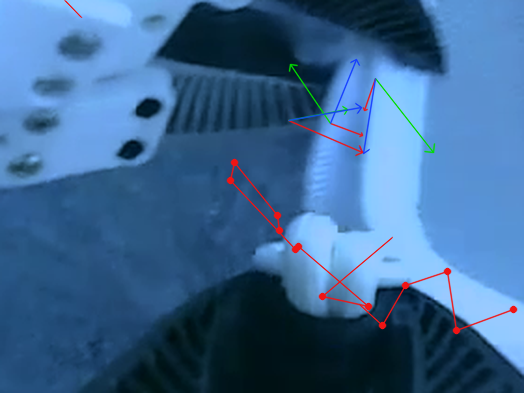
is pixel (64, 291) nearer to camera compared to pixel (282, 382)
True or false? False.
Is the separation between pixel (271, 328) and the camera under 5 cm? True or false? False.
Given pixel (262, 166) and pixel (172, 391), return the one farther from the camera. Pixel (262, 166) is more distant.
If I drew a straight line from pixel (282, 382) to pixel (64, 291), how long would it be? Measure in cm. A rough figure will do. roughly 12 cm
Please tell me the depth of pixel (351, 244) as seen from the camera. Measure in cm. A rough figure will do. 11 cm.
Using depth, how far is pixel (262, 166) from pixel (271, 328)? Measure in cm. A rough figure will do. About 13 cm, straight-line.
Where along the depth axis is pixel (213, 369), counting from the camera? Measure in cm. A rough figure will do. Around 11 cm.
